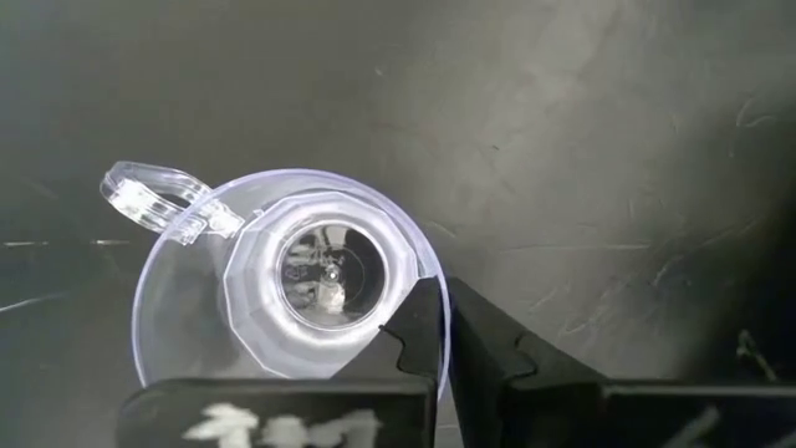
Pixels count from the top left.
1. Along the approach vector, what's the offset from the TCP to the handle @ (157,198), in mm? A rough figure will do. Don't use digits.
Sixty-two millimetres
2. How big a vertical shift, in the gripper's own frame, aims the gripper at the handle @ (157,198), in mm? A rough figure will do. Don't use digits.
Up eight millimetres
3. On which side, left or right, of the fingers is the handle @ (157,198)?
Left
